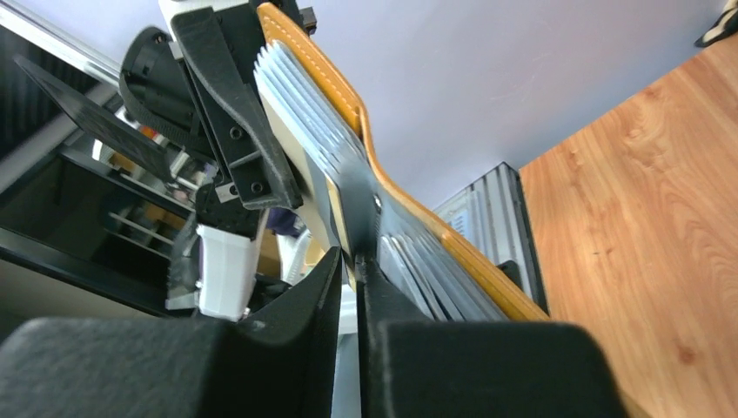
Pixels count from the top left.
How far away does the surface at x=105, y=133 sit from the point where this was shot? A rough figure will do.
636 mm
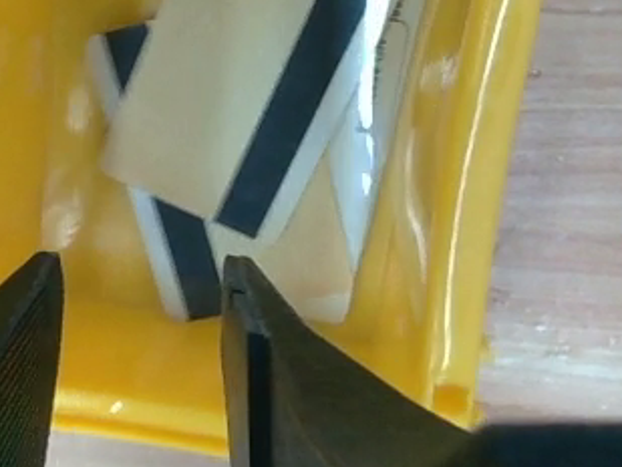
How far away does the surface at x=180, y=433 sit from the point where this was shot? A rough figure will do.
219 mm
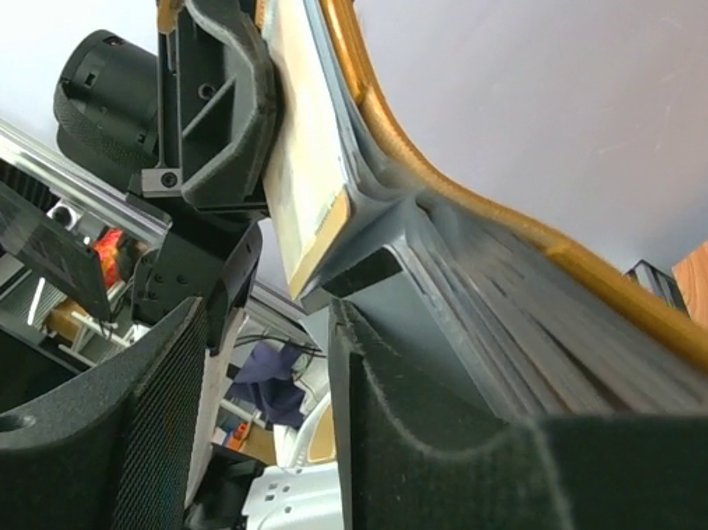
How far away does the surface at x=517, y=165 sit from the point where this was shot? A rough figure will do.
613 mm
